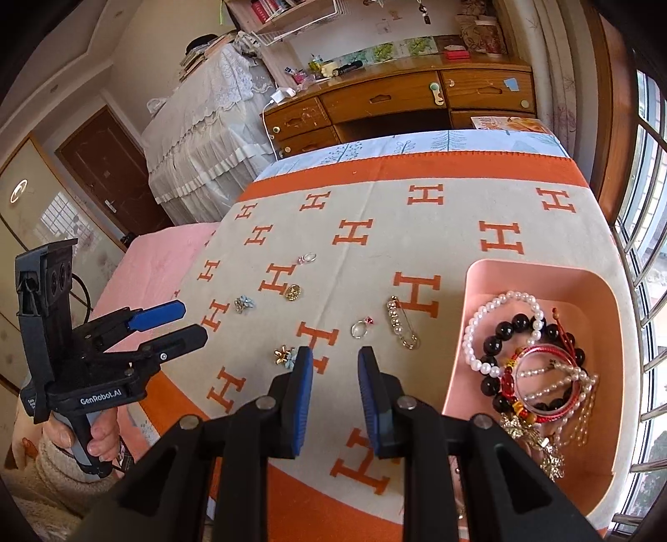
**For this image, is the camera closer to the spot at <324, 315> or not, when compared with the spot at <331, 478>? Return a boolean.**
False

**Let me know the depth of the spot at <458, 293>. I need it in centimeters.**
20.7

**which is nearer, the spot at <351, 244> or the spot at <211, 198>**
spot at <351, 244>

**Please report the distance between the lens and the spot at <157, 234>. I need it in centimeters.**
119.5

